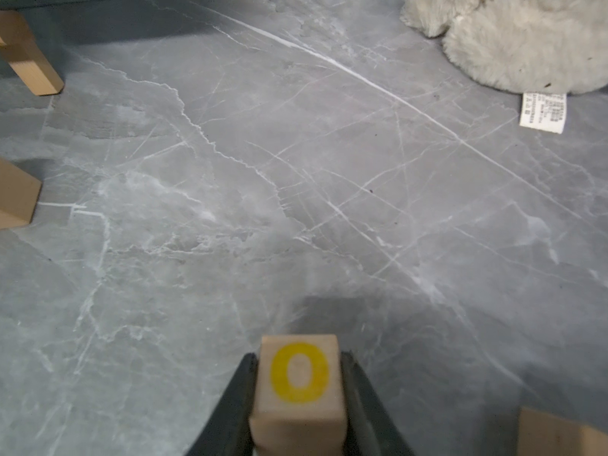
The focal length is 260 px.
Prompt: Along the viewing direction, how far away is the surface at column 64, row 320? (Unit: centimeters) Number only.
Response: 12.7

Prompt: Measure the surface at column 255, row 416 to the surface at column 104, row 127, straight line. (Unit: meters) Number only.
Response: 0.206

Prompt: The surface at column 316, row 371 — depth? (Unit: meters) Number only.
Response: 0.080

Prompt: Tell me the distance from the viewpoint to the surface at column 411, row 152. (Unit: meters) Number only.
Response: 0.170

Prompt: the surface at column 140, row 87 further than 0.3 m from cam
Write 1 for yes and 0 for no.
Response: 0

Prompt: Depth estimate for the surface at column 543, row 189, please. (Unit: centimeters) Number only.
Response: 16.1

